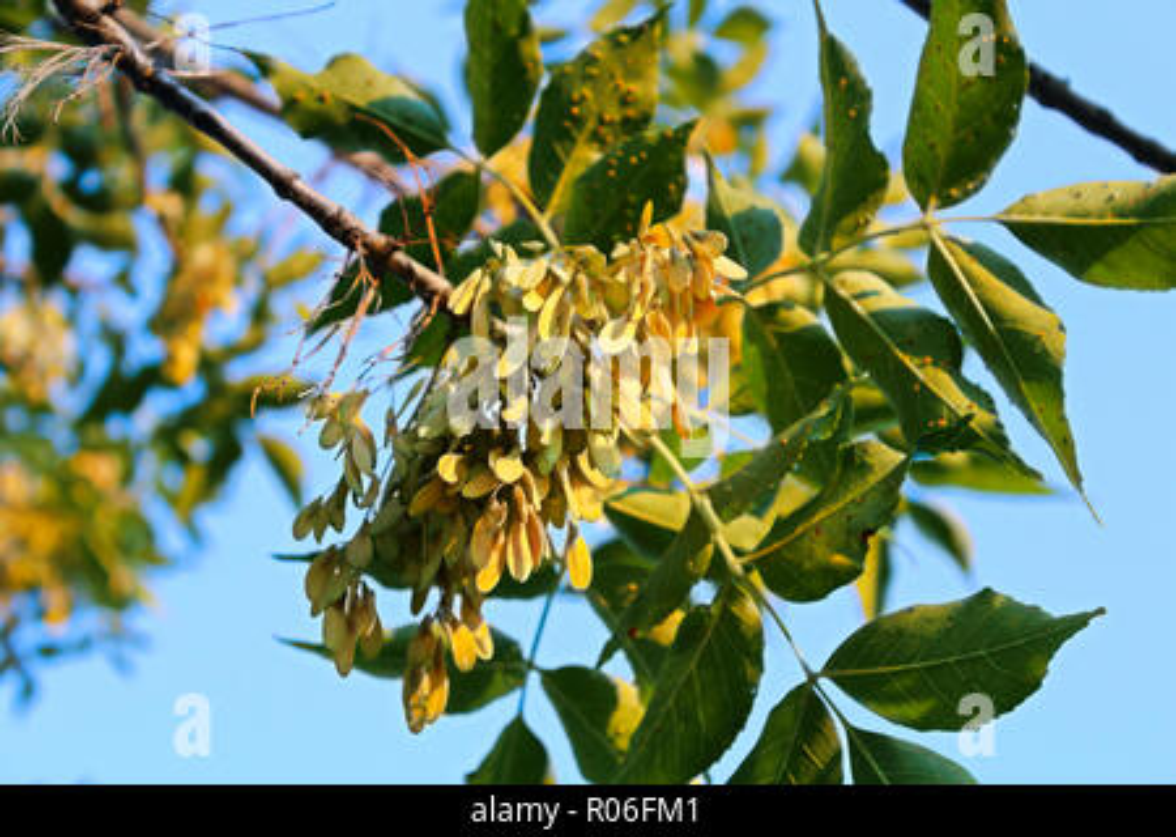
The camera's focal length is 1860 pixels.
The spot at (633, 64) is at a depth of 53cm.
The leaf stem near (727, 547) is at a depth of 47cm.
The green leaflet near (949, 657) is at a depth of 45cm.
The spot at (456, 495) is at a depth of 43cm.
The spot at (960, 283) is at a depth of 48cm.
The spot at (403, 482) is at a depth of 44cm.
